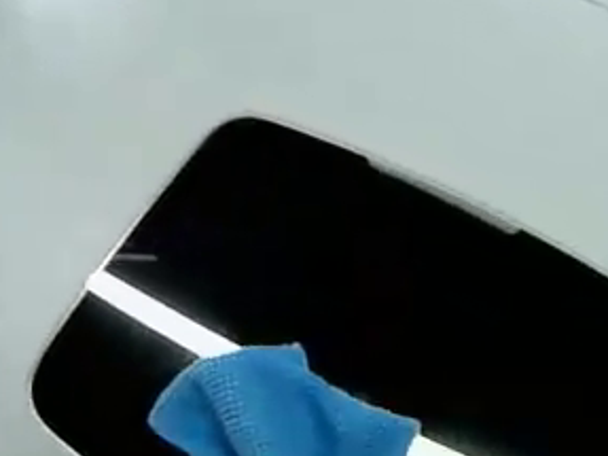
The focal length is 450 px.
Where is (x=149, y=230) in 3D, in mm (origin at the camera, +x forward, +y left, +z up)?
(172, 62, 0)

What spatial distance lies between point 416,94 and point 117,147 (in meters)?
0.152

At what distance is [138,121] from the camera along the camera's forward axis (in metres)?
0.212

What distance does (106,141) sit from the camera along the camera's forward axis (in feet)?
0.676

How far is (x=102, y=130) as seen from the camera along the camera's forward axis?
8.30 inches

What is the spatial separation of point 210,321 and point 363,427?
6.7 centimetres

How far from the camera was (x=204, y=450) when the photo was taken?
106 mm

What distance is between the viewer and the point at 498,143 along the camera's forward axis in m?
0.204

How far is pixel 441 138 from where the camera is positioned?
0.204 m

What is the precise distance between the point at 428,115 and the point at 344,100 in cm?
4.3

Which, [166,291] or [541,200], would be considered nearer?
[166,291]

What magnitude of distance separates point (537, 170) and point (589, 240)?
4.2 centimetres

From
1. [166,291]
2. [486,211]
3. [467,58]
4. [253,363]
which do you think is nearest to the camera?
[253,363]

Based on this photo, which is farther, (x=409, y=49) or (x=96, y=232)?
(x=409, y=49)

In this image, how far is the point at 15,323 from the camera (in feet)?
0.499

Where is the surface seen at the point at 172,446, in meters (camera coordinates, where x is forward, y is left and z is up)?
(0.126, 0.042, -0.069)

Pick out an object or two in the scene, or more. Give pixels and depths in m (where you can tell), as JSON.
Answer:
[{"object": "white table", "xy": [204, 28], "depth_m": 0.260}, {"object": "blue cleaning cloth", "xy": [276, 427], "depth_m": 0.100}, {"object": "flat rectangular mirror", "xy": [414, 302]}]

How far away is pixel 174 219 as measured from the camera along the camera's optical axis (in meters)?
0.174
